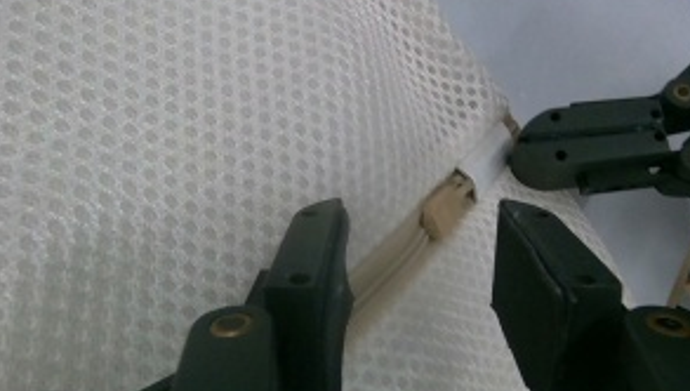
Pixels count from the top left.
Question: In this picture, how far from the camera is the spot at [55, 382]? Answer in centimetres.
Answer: The depth is 7.3 cm.

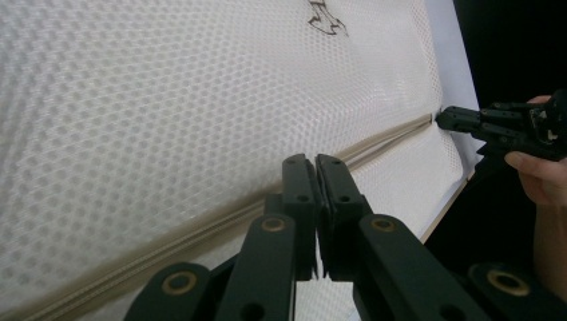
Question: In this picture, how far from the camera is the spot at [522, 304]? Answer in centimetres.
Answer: The depth is 4.9 cm.

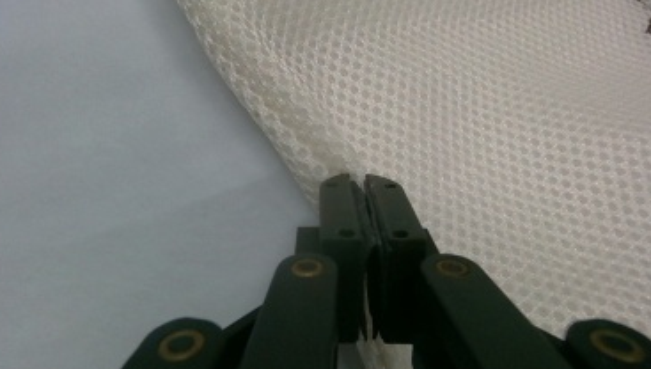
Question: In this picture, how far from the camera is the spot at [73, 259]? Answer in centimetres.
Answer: The depth is 11.5 cm.

